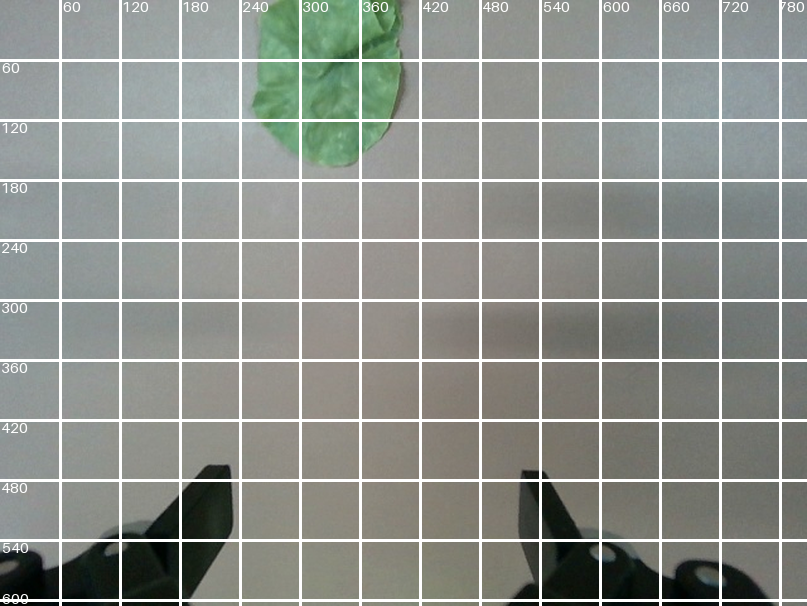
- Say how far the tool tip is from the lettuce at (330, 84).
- approximately 28.2 cm
